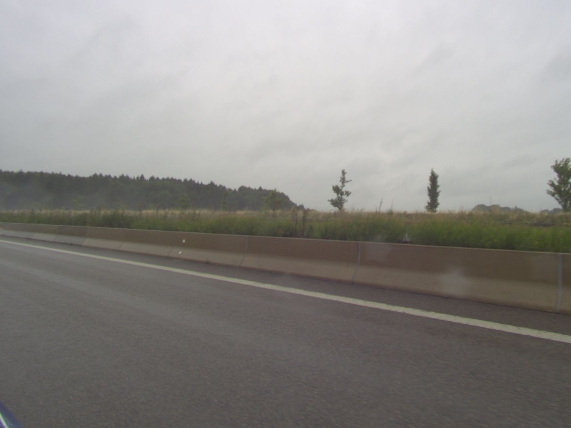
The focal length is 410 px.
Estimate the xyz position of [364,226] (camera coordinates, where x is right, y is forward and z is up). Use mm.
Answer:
(1670, 8556, -263)

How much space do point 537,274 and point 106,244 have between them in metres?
14.9

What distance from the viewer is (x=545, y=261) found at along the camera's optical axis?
565 centimetres

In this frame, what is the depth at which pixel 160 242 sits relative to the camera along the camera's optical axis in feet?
44.6

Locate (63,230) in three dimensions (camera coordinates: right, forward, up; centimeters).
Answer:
(-1032, 2038, -73)

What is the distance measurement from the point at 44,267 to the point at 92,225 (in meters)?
7.81

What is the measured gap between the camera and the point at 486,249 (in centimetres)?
632

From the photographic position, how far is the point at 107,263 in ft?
40.9

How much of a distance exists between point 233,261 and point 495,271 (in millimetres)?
6498

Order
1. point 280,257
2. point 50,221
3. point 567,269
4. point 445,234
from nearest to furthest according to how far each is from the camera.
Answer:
point 567,269 → point 445,234 → point 280,257 → point 50,221

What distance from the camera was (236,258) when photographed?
35.0ft

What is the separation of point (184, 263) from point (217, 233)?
1.30m

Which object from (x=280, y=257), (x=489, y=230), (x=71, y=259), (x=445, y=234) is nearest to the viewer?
(x=489, y=230)

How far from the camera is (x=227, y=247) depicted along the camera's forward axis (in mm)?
11086

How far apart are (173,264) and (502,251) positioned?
9.02 m

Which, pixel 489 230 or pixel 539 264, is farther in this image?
pixel 489 230

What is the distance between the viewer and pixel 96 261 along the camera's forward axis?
42.0 feet

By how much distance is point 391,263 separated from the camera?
295 inches

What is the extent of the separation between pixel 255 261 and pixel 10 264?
25.5ft

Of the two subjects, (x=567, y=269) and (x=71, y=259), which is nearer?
(x=567, y=269)

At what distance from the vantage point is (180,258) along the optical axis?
40.6ft

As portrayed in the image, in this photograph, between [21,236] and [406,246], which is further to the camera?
[21,236]

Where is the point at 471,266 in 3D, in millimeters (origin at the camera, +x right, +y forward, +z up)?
(2978, 6366, -825)
